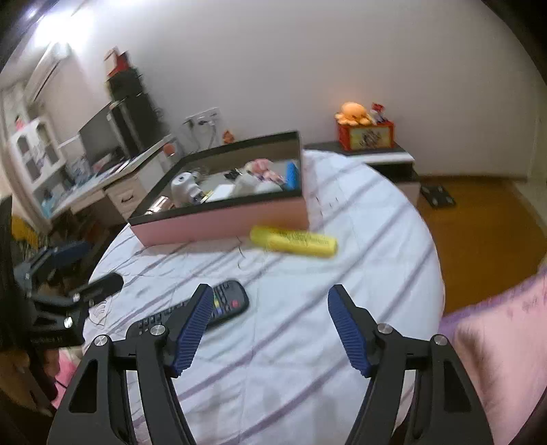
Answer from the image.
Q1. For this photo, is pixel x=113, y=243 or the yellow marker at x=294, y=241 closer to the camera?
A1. The yellow marker at x=294, y=241

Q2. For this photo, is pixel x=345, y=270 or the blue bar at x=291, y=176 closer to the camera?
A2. Pixel x=345, y=270

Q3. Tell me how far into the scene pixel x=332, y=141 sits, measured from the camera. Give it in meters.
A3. ~1.261 meters

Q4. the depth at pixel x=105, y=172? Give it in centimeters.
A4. ~113.5 centimeters

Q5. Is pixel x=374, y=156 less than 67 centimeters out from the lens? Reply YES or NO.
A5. NO

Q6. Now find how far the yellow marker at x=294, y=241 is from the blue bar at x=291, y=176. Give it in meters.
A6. ~0.127 meters

